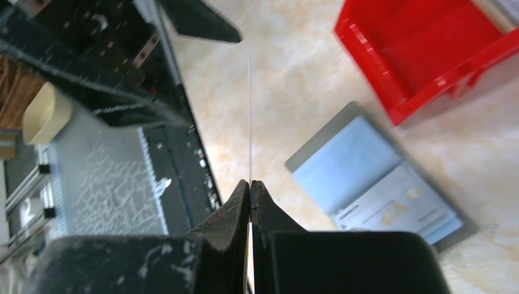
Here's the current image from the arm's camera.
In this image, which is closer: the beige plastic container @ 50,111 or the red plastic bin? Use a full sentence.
Of the beige plastic container @ 50,111 and the red plastic bin, the shallower in depth is the red plastic bin.

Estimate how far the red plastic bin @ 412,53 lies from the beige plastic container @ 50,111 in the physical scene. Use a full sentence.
The beige plastic container @ 50,111 and the red plastic bin @ 412,53 are 81.0 cm apart.

